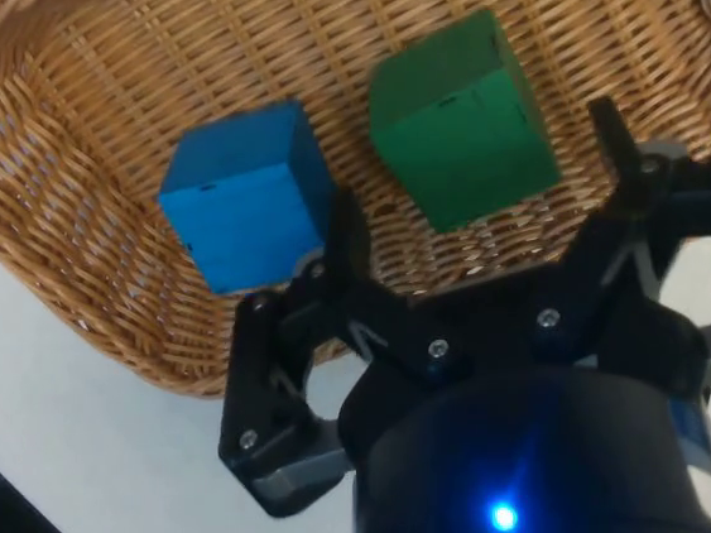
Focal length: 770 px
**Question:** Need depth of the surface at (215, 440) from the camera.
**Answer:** 46.3 cm

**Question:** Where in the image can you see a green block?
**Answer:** (462, 121)

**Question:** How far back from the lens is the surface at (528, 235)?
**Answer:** 30.0 cm

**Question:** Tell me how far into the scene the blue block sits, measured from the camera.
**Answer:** 27.4 cm

